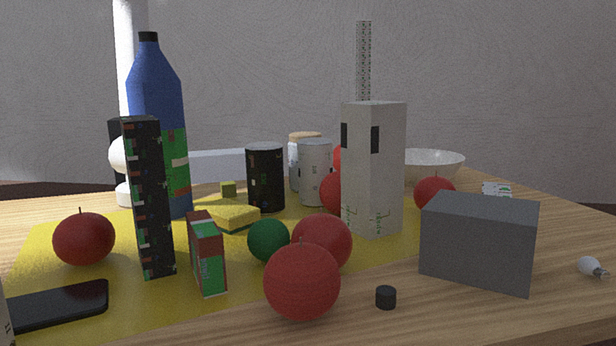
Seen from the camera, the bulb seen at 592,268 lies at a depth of 445 millimetres.
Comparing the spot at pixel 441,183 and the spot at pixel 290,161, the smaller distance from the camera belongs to the spot at pixel 441,183.
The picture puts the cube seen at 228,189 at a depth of 784 millimetres.
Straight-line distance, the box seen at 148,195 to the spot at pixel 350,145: 282 millimetres.
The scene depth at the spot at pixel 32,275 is 490 millimetres.
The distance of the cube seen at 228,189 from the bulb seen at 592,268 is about 595 millimetres.
